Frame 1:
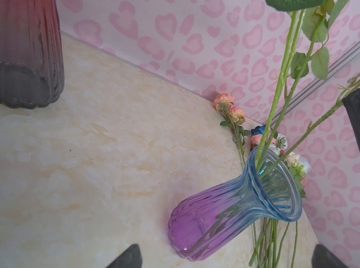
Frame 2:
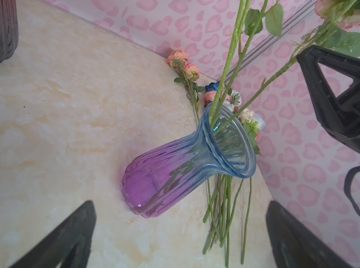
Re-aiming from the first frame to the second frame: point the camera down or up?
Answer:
Down.
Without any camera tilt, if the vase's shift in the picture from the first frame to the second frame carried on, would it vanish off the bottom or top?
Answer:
Top.
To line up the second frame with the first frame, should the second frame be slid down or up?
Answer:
Down.
